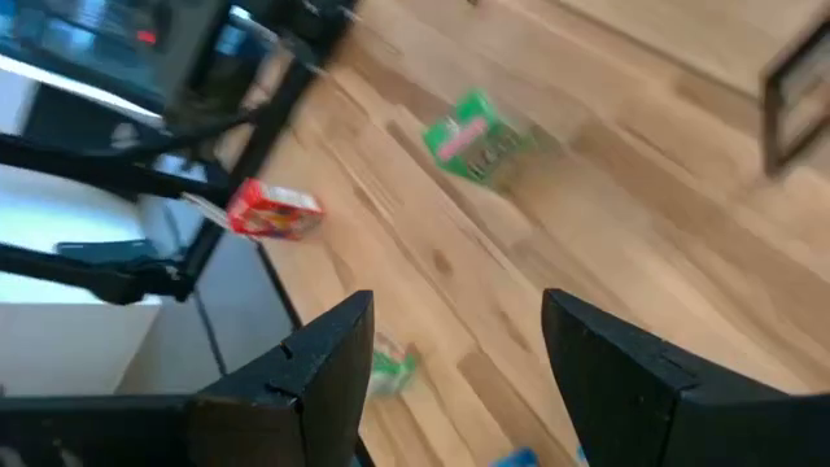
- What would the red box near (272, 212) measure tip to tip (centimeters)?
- 13 cm
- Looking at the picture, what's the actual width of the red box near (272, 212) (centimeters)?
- 8 cm
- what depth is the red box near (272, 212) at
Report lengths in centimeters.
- 62 cm
